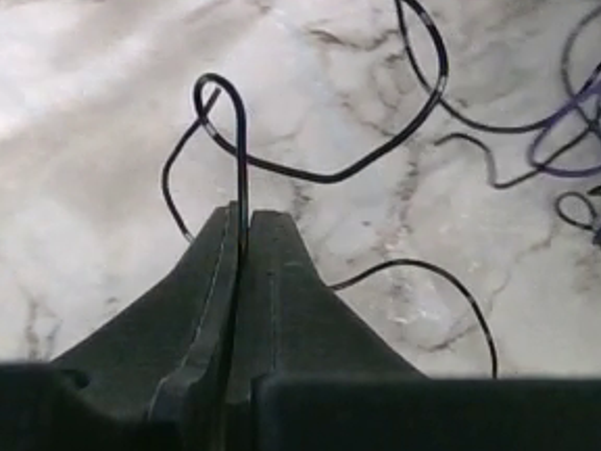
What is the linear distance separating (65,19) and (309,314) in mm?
153

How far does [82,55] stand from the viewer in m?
0.219

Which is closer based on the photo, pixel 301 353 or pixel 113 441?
pixel 113 441

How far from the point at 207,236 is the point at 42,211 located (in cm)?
11.0

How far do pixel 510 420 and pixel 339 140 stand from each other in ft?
0.666

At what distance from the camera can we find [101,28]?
219 millimetres

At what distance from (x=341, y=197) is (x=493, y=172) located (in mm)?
47

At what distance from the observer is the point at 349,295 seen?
0.239 meters

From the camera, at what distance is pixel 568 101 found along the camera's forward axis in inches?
9.74

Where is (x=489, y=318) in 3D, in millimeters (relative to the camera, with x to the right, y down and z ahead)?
(56, 27, 248)

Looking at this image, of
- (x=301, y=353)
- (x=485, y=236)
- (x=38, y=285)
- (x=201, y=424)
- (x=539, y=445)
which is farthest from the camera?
(x=485, y=236)

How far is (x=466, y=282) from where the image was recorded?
0.805 feet

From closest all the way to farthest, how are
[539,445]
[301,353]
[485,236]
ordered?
[539,445] < [301,353] < [485,236]

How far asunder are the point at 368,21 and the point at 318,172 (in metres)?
0.046

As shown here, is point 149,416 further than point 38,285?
No

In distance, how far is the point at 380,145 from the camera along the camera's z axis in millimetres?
237

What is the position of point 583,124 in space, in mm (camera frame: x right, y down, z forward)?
(86, -31, 249)

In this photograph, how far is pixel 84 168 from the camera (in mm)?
222

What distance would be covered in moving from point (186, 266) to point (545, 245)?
0.537ft

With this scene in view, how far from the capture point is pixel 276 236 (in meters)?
0.126

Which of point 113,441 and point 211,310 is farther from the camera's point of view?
point 211,310

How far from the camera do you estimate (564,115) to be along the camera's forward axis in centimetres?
24.7

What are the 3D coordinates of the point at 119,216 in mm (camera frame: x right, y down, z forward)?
(-50, -3, 225)
